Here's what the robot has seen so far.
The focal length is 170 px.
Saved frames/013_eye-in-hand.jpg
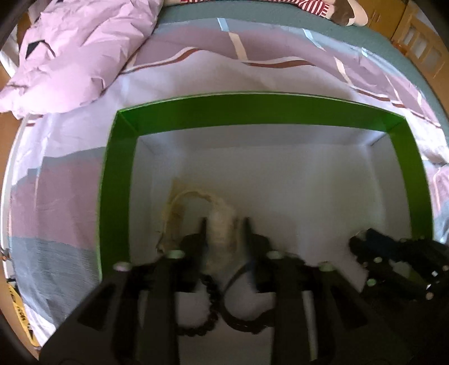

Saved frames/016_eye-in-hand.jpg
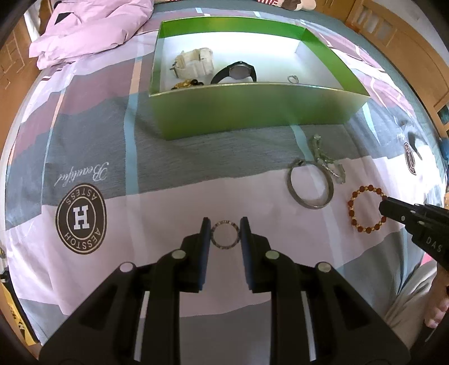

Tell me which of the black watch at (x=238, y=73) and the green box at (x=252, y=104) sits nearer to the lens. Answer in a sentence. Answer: Out of the black watch at (x=238, y=73) and the green box at (x=252, y=104), closest to the camera is the green box.
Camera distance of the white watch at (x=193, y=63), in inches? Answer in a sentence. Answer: The white watch at (x=193, y=63) sits 7.5 inches from the camera.
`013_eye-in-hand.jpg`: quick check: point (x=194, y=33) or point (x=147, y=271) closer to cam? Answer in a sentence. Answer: Comparing how far point (x=194, y=33) and point (x=147, y=271) are from the camera, the nearer is point (x=147, y=271).
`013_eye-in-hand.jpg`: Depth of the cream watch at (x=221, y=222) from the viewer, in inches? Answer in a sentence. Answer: Looking through the camera, the cream watch at (x=221, y=222) is about 4.1 inches away.
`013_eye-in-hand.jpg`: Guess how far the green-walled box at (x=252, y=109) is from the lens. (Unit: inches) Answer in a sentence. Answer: The distance from the camera to the green-walled box at (x=252, y=109) is 4.3 inches.
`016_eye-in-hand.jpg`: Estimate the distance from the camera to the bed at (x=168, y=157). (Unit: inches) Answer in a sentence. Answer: The image puts the bed at (x=168, y=157) at a depth of 7.0 inches.
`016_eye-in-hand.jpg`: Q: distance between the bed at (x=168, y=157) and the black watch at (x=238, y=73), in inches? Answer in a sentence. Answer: A straight line from the bed at (x=168, y=157) to the black watch at (x=238, y=73) would be 6.2 inches long.
